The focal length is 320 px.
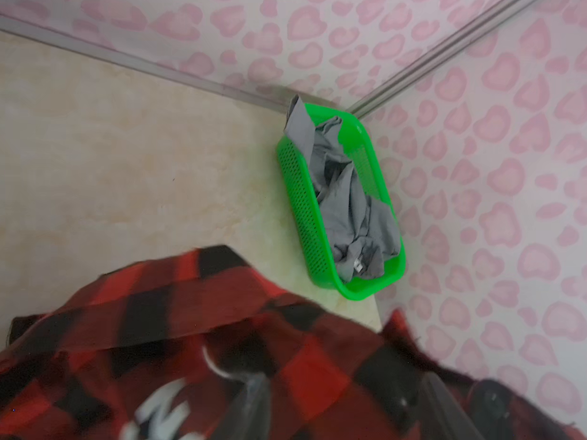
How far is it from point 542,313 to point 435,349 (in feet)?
0.82

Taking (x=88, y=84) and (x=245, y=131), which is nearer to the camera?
(x=88, y=84)

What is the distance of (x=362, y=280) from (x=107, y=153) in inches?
18.98

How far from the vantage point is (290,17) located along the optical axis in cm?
53.7

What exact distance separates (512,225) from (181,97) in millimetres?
667

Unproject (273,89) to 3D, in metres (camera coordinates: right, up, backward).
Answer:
(-0.039, 0.269, -0.707)

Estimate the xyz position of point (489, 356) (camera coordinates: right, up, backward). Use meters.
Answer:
(0.422, -0.274, -0.632)

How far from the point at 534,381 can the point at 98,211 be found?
2.611 feet

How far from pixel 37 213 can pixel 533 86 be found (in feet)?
2.63

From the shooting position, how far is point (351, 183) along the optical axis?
703mm

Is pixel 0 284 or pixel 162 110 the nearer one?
pixel 0 284

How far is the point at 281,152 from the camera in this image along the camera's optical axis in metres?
0.65

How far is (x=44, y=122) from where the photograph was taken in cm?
44.2

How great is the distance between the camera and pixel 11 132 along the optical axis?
41.9 centimetres

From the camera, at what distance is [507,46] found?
0.58 metres

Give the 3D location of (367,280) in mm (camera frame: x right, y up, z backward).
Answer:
(158, -118, -657)

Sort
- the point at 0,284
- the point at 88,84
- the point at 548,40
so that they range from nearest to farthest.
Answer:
1. the point at 0,284
2. the point at 88,84
3. the point at 548,40

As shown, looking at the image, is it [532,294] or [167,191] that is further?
[532,294]

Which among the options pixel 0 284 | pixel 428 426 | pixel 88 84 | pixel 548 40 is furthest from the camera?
pixel 548 40

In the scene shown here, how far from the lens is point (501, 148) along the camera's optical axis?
1.960 feet

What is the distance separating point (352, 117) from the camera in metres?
0.73

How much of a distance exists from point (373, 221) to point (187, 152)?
1.352 feet

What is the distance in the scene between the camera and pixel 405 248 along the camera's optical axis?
0.77 meters
